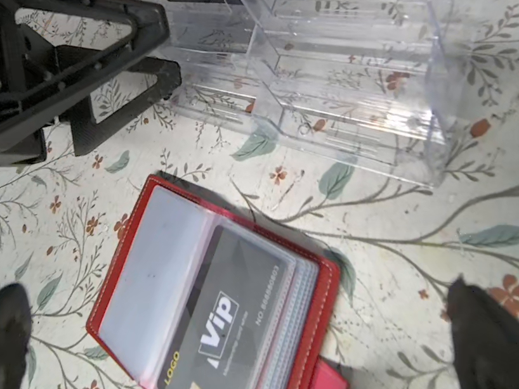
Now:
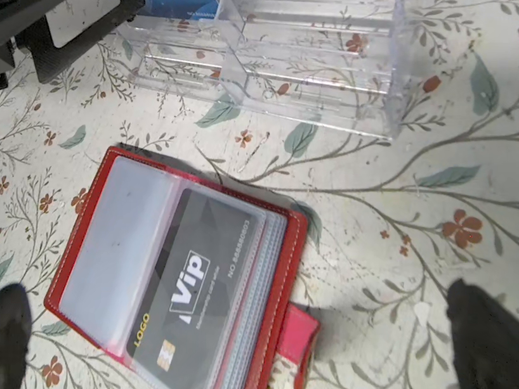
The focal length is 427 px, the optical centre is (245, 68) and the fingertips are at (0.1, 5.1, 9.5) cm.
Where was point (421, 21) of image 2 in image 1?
[469, 57]
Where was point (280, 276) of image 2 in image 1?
[310, 328]
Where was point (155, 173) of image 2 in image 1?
[189, 207]
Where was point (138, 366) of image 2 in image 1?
out of view
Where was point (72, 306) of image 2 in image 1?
[110, 333]
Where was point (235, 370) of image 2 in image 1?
out of view
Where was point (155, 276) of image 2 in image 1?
[186, 314]
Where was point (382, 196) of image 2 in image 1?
[421, 250]
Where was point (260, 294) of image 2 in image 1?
[288, 346]
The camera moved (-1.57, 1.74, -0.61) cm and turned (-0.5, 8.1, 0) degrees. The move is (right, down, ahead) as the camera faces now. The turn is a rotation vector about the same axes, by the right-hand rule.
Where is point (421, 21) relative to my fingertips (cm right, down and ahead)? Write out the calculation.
Same point in image 1: (469, 57)
Lens distortion: small, but non-square pixels can throw off triangulation
Depth: about 24.3 cm
Right of the camera: about 10.0 cm
Down from the camera: about -2.5 cm
From the fingertips = (right, down, depth) - fingertips = (10.0, -2.5, 24.3) - (0.1, 5.1, 9.5) = (9.9, -7.6, 14.8) cm
Between the fingers? no
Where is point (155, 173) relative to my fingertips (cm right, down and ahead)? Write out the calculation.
Same point in image 1: (189, 207)
Lens distortion: small, but non-square pixels can throw off triangulation
Depth: about 26.8 cm
Right of the camera: about -5.7 cm
Down from the camera: about 6.2 cm
From the fingertips = (right, down, depth) - fingertips = (-5.7, 6.2, 26.8) - (0.1, 5.1, 9.5) = (-5.8, 1.1, 17.3) cm
Between the fingers? no
